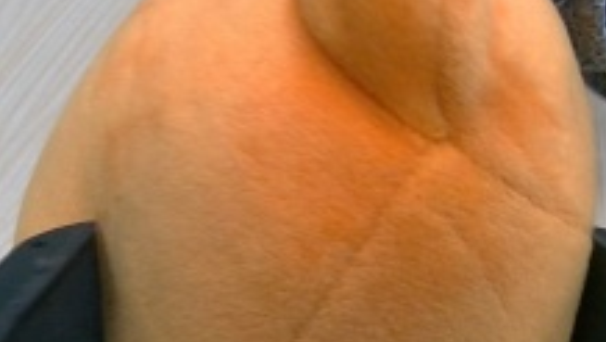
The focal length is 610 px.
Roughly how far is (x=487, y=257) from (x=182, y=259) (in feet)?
0.12

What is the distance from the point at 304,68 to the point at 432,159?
0.02m

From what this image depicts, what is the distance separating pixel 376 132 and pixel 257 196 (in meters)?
0.02

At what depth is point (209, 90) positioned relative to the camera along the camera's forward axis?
77 millimetres

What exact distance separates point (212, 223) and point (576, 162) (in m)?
0.05

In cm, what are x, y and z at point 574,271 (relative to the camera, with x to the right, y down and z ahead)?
(3.6, 1.3, 8.1)

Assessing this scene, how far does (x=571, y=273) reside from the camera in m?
0.08

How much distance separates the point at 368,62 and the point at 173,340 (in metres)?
0.04

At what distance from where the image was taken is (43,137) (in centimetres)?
25.7

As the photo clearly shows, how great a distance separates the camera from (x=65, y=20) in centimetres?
33.2

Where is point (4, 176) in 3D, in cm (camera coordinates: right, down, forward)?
(-12.2, 0.2, 24.0)

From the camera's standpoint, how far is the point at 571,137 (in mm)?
78

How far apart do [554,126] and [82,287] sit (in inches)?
2.52

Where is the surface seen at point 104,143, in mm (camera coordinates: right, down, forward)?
(-28, -4, 85)

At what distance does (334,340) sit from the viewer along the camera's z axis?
0.238 ft

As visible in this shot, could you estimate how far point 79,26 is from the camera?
1.074 ft

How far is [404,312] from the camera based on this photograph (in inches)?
2.88

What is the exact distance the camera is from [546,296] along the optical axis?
0.257ft
